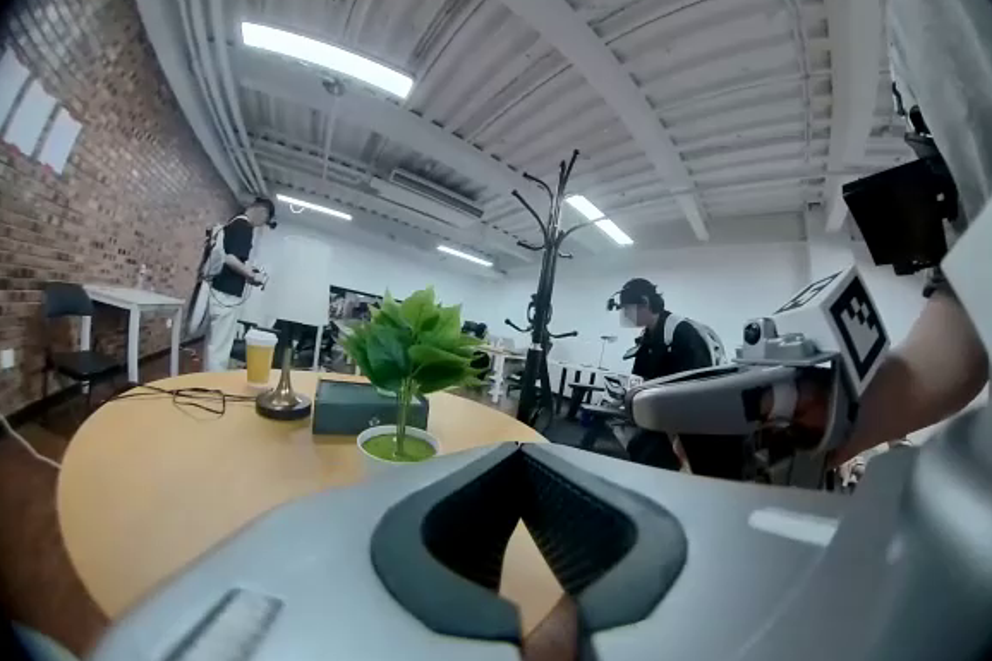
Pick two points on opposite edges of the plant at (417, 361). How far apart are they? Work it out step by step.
Physical size ~ 12.6 cm
Edges: (372, 385), (469, 336)
Size in the image = sqrt((469 - 372)**2 + (385 - 336)**2) = 109 px
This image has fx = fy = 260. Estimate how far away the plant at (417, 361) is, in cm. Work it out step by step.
Distance = focal length * physical size / size in the image = 260 * 12.6 / 109 = 30.1 cm
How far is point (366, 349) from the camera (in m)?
0.264
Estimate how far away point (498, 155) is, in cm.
271.5
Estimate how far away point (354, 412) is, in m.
0.446
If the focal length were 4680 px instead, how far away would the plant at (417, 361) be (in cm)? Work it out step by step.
Distance = focal length * physical size / size in the image = 4680 * 12.6 / 109 = 541.0 cm
